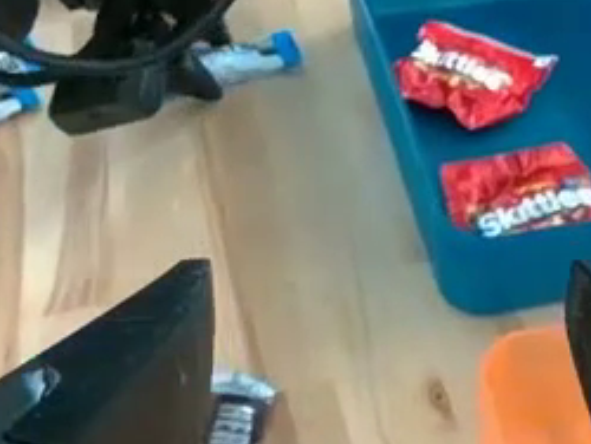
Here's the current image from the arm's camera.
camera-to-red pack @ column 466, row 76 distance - 0.433 meters
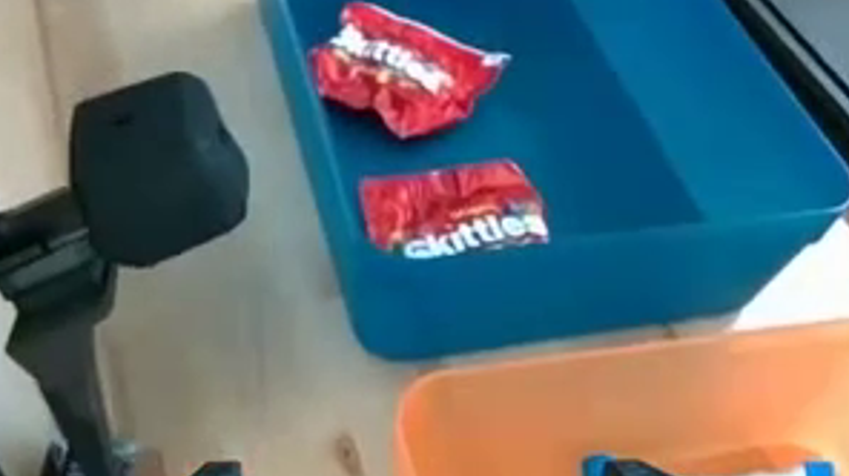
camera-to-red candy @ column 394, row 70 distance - 0.417 meters
